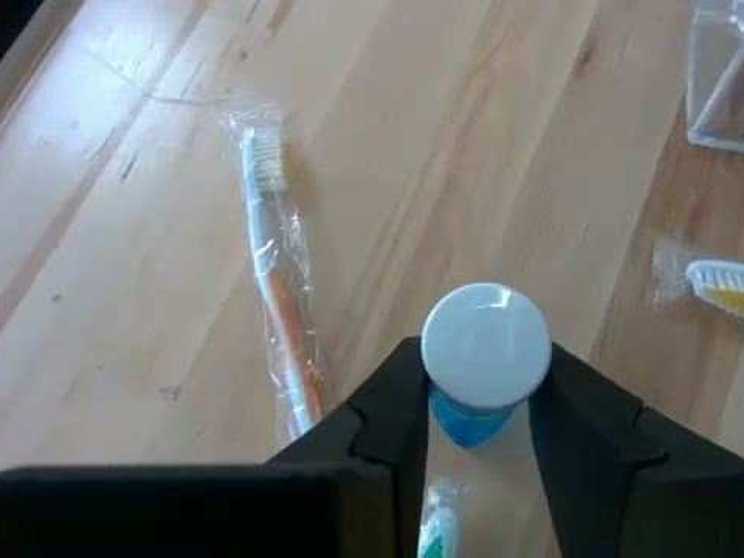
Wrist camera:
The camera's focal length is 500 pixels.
| the white cap width | 21 mm |
